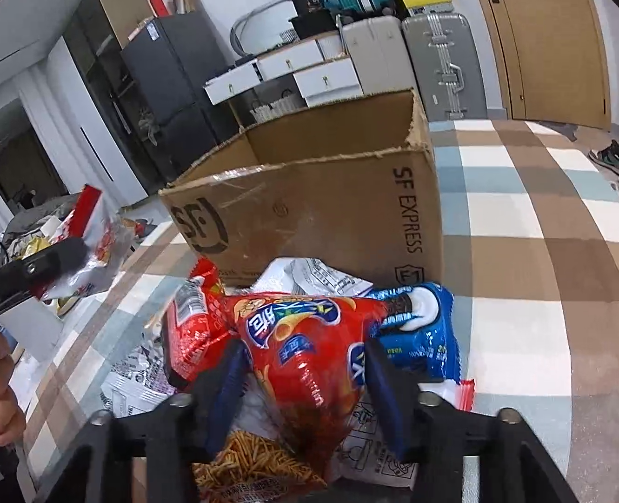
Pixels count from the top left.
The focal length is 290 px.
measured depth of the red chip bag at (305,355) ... 95mm
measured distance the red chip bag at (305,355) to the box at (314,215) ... 97mm
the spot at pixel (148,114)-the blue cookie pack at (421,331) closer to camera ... The blue cookie pack at (421,331)
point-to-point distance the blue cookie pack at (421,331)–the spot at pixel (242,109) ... 2349mm
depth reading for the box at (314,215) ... 173mm
